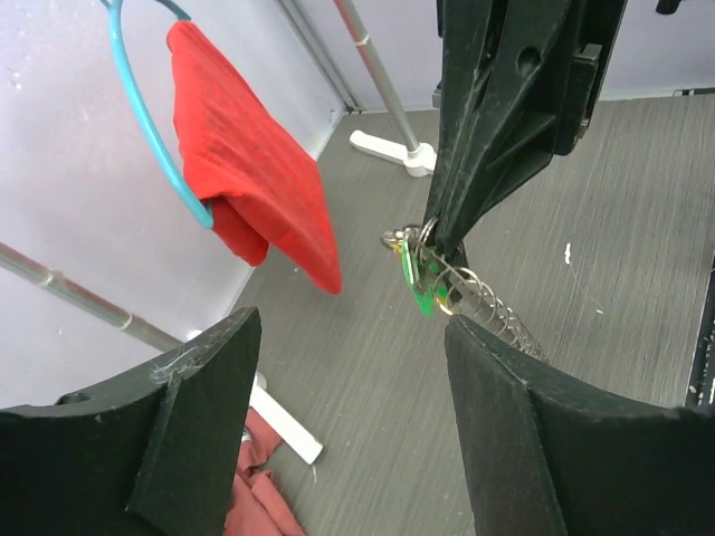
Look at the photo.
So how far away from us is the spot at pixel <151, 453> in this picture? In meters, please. 0.072
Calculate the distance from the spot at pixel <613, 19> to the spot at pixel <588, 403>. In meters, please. 0.166
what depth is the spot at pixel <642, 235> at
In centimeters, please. 53.8
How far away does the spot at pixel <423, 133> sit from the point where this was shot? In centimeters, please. 82.9
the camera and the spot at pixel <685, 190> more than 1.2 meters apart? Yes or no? No.
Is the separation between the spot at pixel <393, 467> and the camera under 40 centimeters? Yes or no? No.
